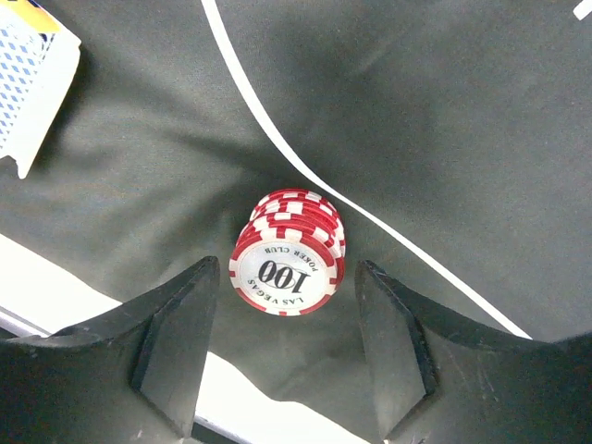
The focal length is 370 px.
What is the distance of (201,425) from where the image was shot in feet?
0.852

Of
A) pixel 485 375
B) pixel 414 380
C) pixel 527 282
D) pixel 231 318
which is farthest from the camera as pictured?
pixel 231 318

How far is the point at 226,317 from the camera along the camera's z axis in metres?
0.195

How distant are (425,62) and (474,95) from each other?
21 millimetres

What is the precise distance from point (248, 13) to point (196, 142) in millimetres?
50

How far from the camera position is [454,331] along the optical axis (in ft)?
0.247

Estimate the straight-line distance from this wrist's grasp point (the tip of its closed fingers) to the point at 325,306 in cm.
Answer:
4.4

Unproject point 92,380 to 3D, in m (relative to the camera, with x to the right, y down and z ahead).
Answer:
(-0.031, 0.025, 0.056)

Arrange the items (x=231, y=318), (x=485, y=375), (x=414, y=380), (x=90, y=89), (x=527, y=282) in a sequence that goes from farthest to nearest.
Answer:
(x=231, y=318), (x=527, y=282), (x=90, y=89), (x=414, y=380), (x=485, y=375)

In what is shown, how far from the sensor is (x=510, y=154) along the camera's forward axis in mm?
131

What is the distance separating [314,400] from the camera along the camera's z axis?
8.93 inches

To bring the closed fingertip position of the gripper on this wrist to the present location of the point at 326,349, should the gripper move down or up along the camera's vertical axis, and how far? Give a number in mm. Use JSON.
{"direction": "down", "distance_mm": 51}

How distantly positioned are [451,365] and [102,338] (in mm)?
62

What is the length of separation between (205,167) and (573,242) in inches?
6.03

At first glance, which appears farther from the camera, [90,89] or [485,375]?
[90,89]

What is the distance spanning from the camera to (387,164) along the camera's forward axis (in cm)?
13.8

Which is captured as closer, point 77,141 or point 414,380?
point 414,380

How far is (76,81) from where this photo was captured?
134mm

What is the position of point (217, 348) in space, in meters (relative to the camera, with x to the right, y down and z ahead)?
(-0.044, 0.073, 0.209)

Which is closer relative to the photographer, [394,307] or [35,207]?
[394,307]

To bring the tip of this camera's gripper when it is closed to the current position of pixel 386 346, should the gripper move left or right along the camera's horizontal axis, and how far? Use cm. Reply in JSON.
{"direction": "right", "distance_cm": 2.8}

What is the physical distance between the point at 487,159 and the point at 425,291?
67 millimetres

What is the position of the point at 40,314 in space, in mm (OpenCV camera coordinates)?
(-150, 56, 213)

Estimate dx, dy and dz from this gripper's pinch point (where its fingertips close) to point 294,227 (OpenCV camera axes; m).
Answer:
(0.003, -0.017, -0.022)

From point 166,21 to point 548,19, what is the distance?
0.120 m

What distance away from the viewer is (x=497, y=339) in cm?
6.9

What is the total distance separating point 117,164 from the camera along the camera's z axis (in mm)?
151
